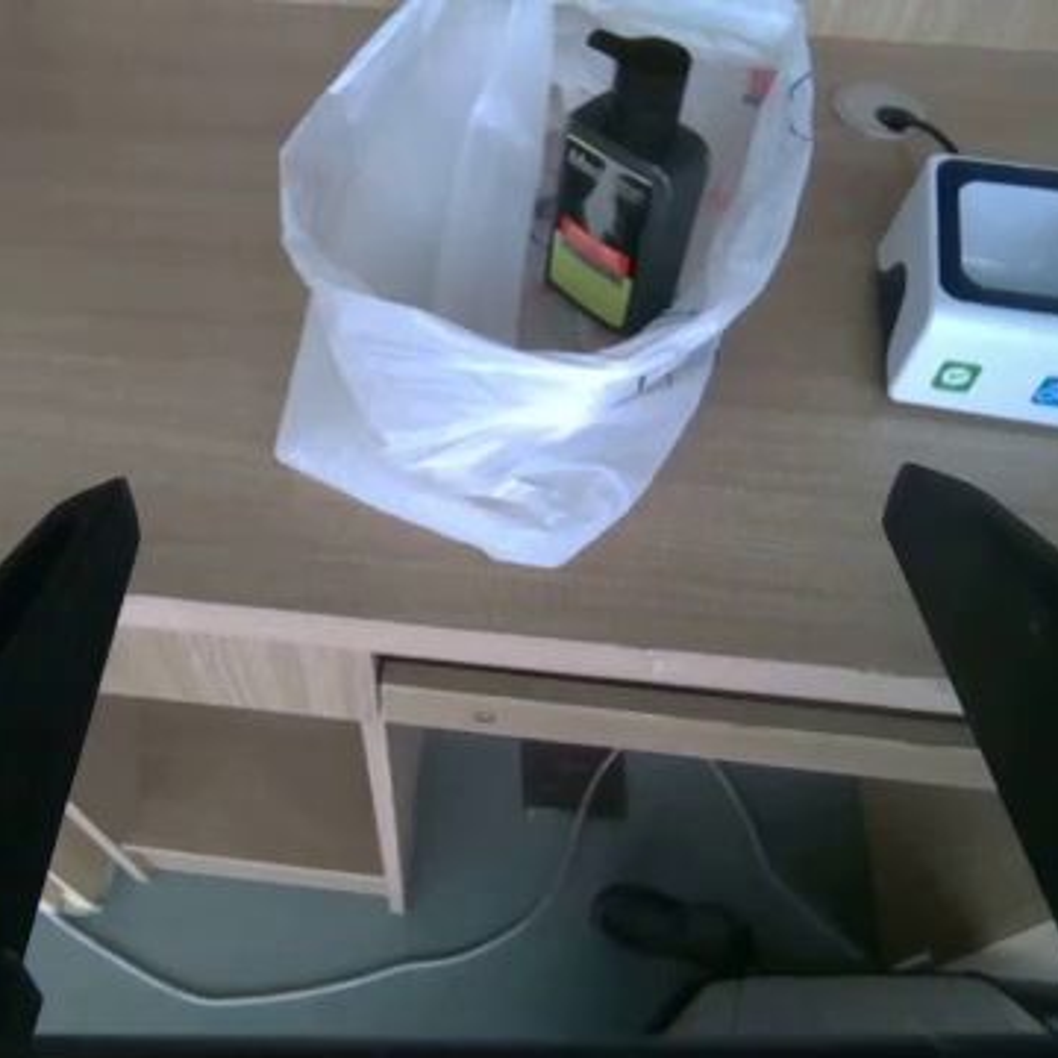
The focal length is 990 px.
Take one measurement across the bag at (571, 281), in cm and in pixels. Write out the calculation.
True size ≈ 18.0 cm
Edge pixels: (302, 279), (764, 284)
Size in pixels = √((764 - 302)² + (284 - 279)²) = 462 px
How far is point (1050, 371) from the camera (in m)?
0.42
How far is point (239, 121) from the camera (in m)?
0.57
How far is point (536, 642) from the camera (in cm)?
39.0
